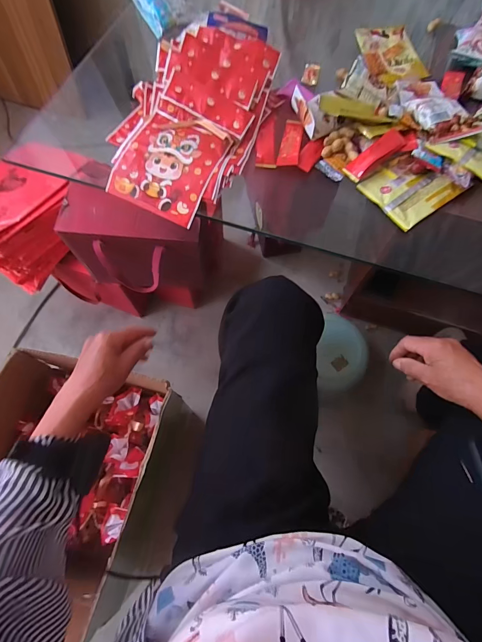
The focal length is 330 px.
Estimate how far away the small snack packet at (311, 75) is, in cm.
60.8
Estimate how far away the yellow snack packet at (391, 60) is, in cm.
62.3
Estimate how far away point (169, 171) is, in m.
0.492
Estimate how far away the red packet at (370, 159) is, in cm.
50.2
